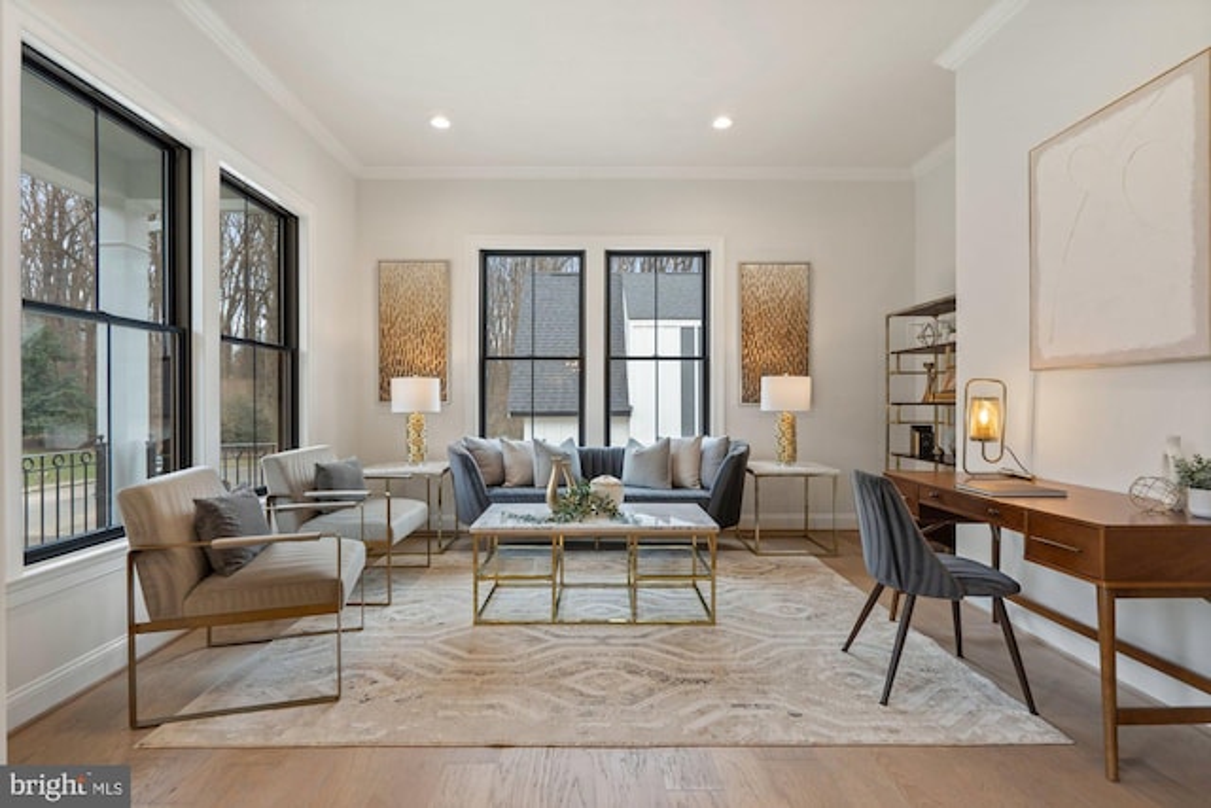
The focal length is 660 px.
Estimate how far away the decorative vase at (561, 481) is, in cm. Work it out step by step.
Edge pixels: (562, 457), (552, 511)
Real size ≈ 30.6 cm
Size in pixels = √((562 − 552)² + (511 − 457)²) = 55 px
Distance from the camera = focal length × real size ÷ size in pixels = 660 × 30.6 ÷ 55 = 367.2 cm
